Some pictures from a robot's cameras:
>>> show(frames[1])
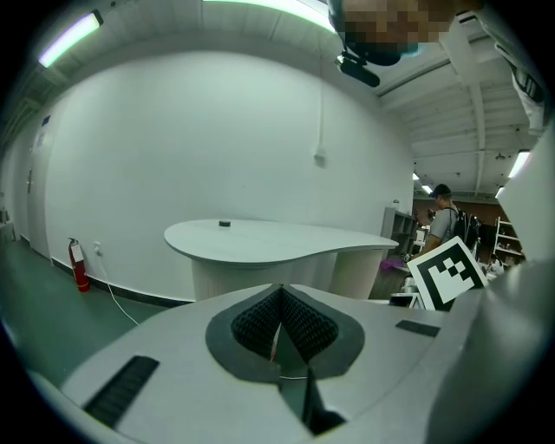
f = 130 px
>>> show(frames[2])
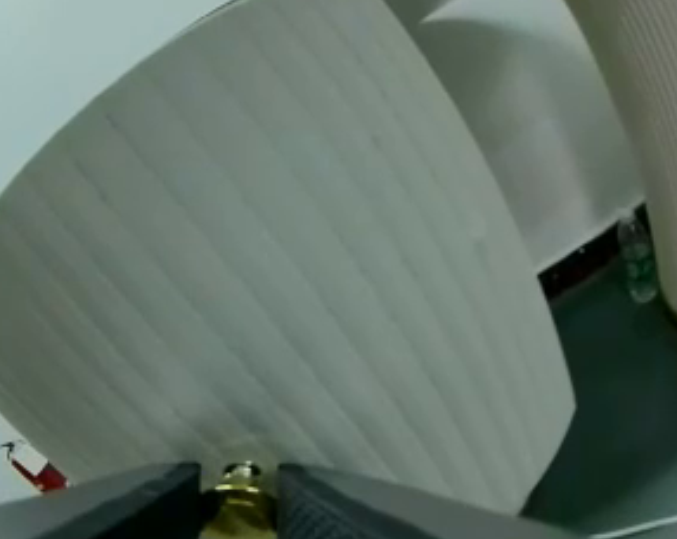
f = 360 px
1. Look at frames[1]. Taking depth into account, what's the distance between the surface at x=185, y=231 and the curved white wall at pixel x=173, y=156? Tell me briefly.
About 64.9 cm apart.
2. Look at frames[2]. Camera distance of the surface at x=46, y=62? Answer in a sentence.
That's 63.7 cm.
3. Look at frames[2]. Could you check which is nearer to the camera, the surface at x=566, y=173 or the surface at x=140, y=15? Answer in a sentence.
The closer one is the surface at x=140, y=15.
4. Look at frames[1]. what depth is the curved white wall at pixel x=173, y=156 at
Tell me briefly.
Estimated at 64.5 cm.
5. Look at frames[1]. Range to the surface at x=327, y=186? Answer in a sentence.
Its depth is about 98.1 cm.
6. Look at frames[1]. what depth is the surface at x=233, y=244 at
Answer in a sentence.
That's 32.6 cm.
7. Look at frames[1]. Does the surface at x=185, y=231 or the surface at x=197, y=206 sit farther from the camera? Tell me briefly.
Looks like the surface at x=197, y=206.
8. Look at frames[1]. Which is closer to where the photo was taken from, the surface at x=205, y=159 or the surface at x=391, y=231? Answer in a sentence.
Pretty sure it's the surface at x=205, y=159.
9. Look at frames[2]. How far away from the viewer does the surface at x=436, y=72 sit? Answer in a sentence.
The camera is 72.5 cm from the surface at x=436, y=72.
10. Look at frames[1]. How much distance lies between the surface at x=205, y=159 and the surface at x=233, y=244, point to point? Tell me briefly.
Best guess: 68.3 cm.
